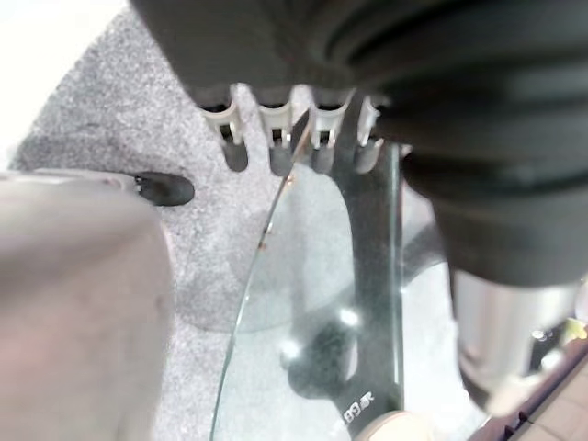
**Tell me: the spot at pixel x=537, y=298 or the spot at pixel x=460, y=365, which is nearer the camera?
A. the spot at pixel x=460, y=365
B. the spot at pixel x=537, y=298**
B.

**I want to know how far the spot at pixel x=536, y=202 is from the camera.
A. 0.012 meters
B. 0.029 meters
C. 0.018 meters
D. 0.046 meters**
D.

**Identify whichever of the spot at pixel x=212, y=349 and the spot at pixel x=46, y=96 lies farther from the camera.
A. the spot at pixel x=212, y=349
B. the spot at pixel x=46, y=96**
A.

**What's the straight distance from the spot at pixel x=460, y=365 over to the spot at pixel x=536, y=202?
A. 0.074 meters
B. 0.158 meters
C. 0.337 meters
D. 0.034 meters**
A.

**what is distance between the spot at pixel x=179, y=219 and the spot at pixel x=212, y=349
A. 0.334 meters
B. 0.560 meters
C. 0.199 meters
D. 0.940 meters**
A.

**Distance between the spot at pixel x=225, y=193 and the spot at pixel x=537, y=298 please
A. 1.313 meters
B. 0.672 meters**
B.

